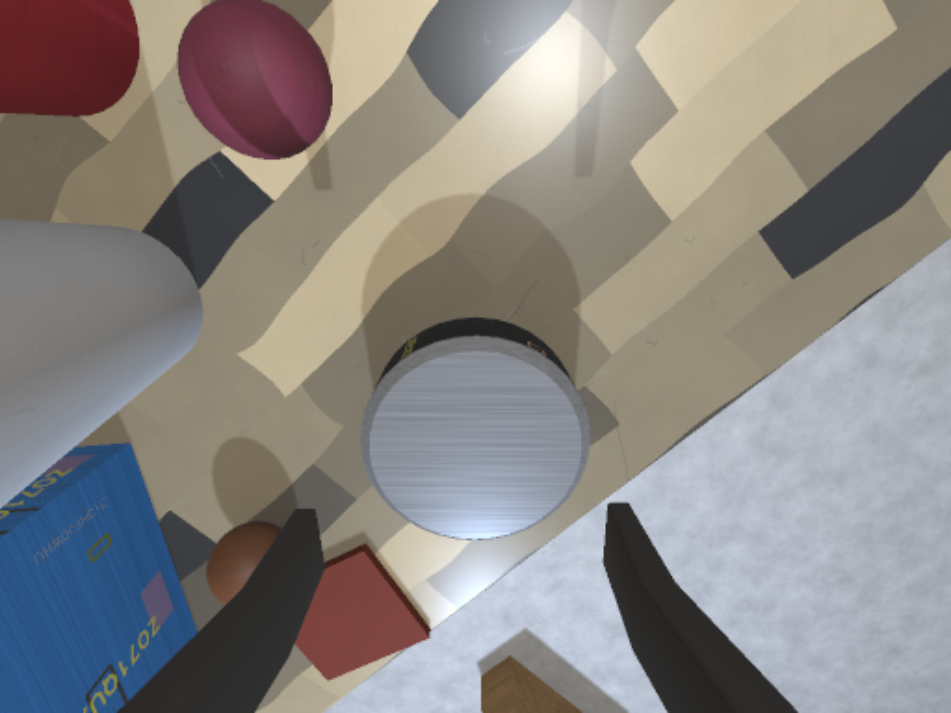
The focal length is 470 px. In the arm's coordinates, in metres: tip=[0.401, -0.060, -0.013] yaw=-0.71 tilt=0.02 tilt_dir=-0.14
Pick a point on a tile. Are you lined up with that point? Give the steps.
Tile: pixel (357, 615)
Spot straight below the gripper: (464, 462)
Error right in the image ≈ -0.057 m
Error up in the image ≈ -0.103 m
Image right, in the arm's axes = (cos(yaw), sin(yaw)) = (cos(-0.71), sin(-0.71)) = (0.758, -0.652)
Image up, in the arm's axes = (-sin(yaw), cos(yaw)) = (0.652, 0.758)
Move = error right · image right + error up · image up = -0.057 · (0.758, -0.652) + (-0.103) · (0.652, 0.758) = (-0.110, -0.041) m
Goal = tip + move = (0.401, -0.060) + (-0.110, -0.041) = (0.291, -0.101) m
Length of the move = √((-0.110)² + (-0.041)²) = 0.117 m
Lined up (within 0.02 m)? 0.117 ≥ 0.02, so no
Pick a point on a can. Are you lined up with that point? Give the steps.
Can: pixel (474, 429)
Spot straight below the gripper: (464, 462)
Error right in the image ≈ 0.004 m
Error up in the image ≈ 0.012 m
Image right, in the arm's axes = (cos(yaw), sin(yaw)) = (cos(-0.71), sin(-0.71)) = (0.758, -0.652)
Image up, in the arm's axes = (-sin(yaw), cos(yaw)) = (0.652, 0.758)
Move = error right · image right + error up · image up = 0.004 · (0.758, -0.652) + 0.012 · (0.652, 0.758) = (0.011, 0.006) m
Goal = tip + move = (0.401, -0.060) + (0.011, 0.006) = (0.412, -0.054) m
Length of the move = √(0.011² + 0.006²) = 0.013 m
Lined up (within 0.02 m)? 0.013 < 0.02, so yes
